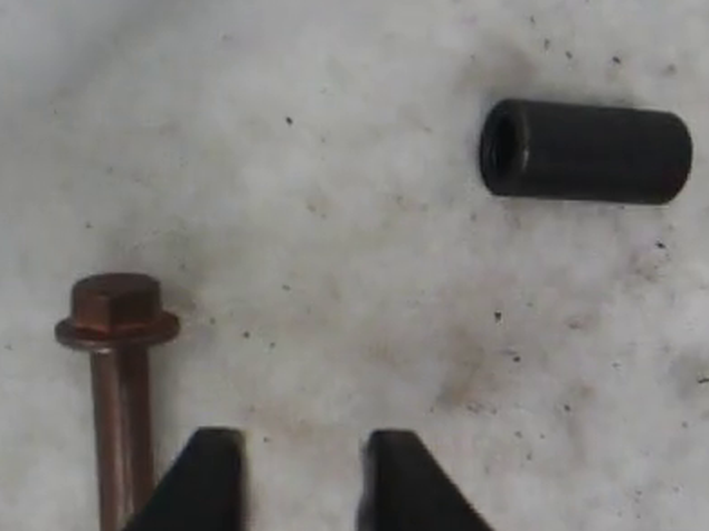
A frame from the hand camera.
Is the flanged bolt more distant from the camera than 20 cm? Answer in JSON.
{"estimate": false}
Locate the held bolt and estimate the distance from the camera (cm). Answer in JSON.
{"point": null, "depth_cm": null}
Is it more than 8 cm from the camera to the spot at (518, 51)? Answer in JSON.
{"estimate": true}
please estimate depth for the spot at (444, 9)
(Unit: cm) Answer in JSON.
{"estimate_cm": 16.5}
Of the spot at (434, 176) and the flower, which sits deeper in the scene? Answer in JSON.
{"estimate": null}
